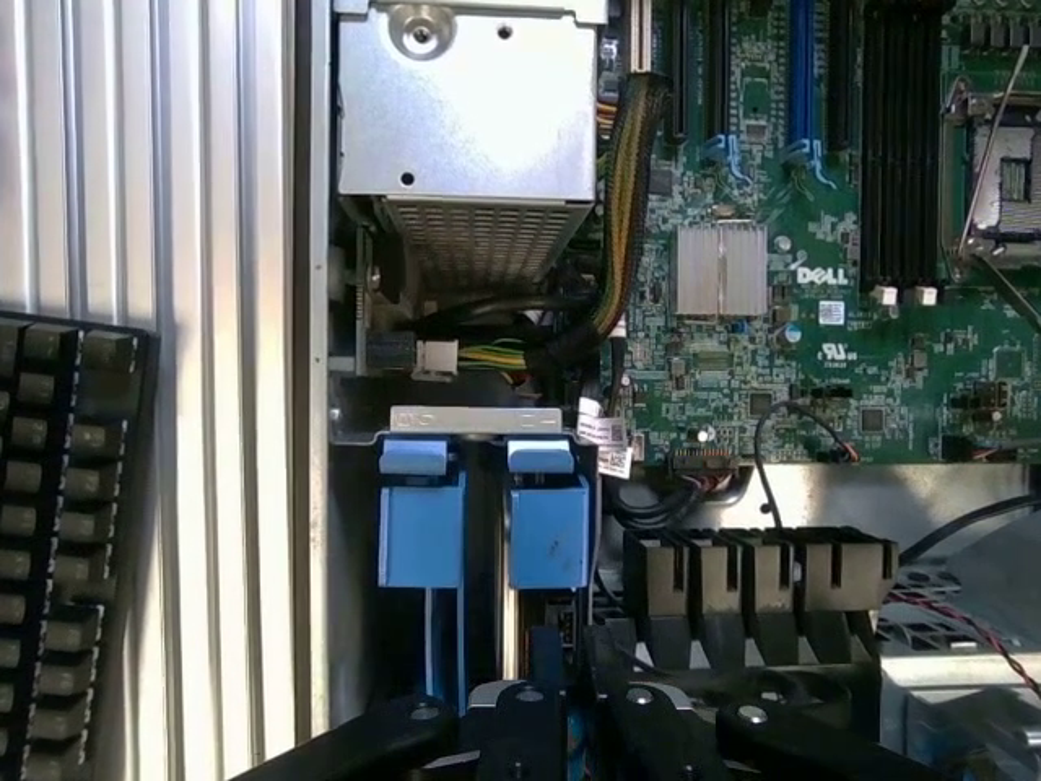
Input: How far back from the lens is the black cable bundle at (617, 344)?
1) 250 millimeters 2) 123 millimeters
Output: 1
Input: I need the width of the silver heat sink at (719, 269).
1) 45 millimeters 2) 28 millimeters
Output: 1
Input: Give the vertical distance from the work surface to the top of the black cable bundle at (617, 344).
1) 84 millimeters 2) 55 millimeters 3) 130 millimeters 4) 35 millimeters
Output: 1
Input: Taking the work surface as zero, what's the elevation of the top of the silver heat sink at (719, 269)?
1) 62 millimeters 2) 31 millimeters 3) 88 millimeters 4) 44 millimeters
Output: 4
